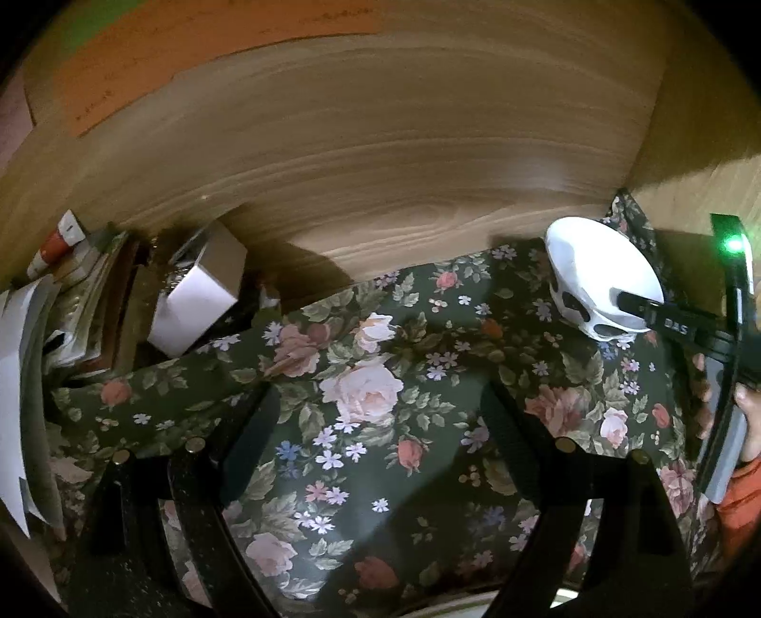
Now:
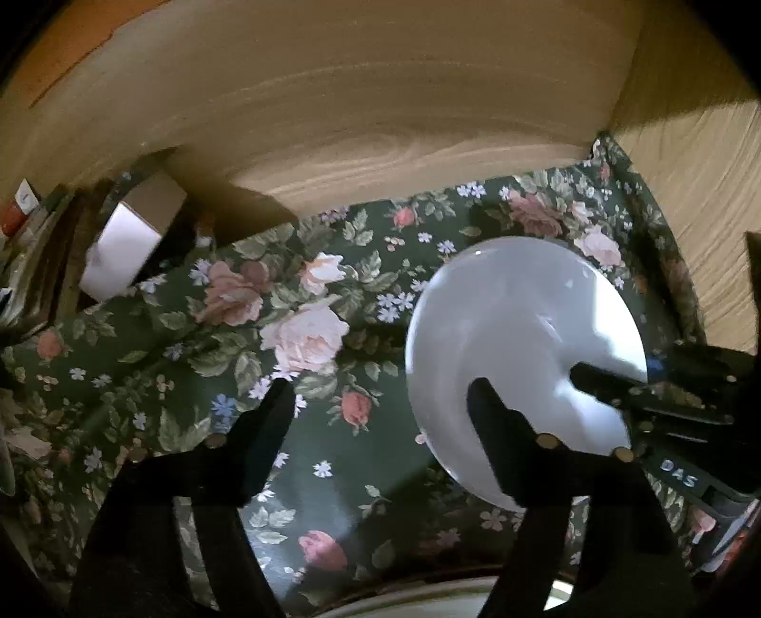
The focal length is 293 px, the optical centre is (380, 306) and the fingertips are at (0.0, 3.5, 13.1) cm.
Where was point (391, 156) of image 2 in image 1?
[438, 224]
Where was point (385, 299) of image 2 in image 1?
[433, 358]
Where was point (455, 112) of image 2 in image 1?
[496, 184]
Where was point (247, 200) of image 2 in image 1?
[304, 260]
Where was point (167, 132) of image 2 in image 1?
[231, 188]
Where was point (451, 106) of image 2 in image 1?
[493, 178]
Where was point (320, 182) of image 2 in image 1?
[374, 246]
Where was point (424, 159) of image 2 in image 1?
[466, 226]
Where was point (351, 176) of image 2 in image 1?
[401, 241]
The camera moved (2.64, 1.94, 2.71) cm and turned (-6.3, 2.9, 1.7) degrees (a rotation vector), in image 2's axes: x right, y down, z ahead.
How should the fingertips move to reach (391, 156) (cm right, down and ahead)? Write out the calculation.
Same point in image 1: (438, 224)
Lens distortion: too large to triangulate
Depth by eye ≈ 21.2 cm
Right of the camera ≈ 0.9 cm
Down from the camera ≈ -12.0 cm
Offset = (right, down, depth) - fingertips = (0.9, -12.0, 21.2) - (0.0, 3.5, 13.1) = (0.9, -15.5, 8.1) cm
Would the fingertips close on that exact spot? no
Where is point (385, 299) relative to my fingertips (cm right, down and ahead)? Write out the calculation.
Same point in image 1: (433, 358)
Lens distortion: small
Without the rotation = (433, 358) rotated by (6.3, -2.9, -1.7) degrees = (418, 324)
Shift in x = 418 - 385 = 33 px
Pixels from centre = 418 - 380 = 38 px
Depth = (focal length * move right - pixels from centre * move ahead) / shift = (293 * 2.64 - 38 * 2.71) / 33 = (773.52 - 102.98) / 33 = 670.54 / 33 = 20.3 cm
Right of the camera = (x - centre x) * depth / focal length = (385 - 380) * 20.3 / 293 = 0.3 cm
Down from the camera = (y - centre y) * depth / focal length = (299 - 306) * 20.3 / 293 = -0.5 cm
Offset = (right, down, depth) - fingertips = (0.3, -0.5, 20.3) - (0.0, 3.5, 13.1) = (0.3, -4.0, 7.2) cm
Would the fingertips close on that exact spot? no
